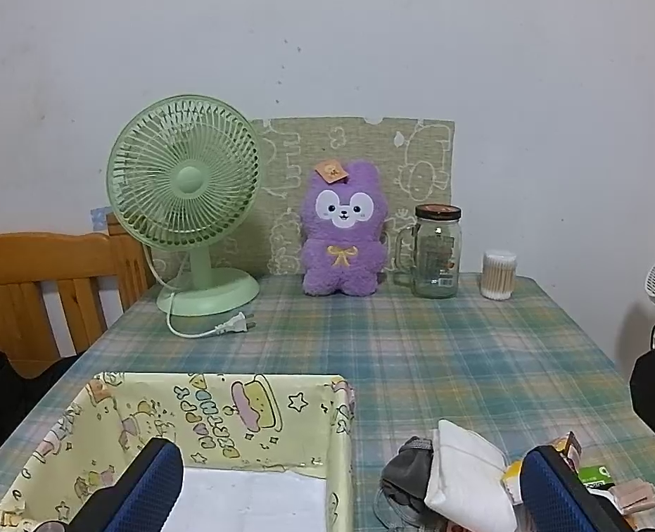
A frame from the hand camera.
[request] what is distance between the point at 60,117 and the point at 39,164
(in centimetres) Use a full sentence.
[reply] The 3D distance between the point at 60,117 and the point at 39,164 comes to 10.6 centimeters.
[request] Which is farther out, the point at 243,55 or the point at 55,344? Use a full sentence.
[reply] Between the point at 243,55 and the point at 55,344, the object deeper in the scene is the point at 55,344.
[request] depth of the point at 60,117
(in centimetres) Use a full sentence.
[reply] From the viewpoint of this photo, the point at 60,117 is 70.6 centimeters away.
